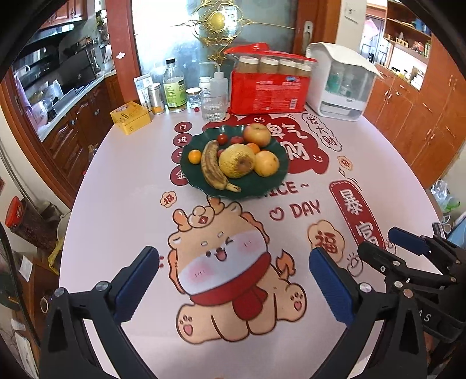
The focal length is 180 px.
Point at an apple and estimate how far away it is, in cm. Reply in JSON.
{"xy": [256, 133], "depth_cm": 38.9}
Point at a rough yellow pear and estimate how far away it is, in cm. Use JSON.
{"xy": [236, 161], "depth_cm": 32.4}
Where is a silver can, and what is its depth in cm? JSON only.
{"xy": [156, 98], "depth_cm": 51.2}
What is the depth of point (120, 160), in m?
0.421
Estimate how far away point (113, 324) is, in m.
0.043
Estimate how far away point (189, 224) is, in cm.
31.7
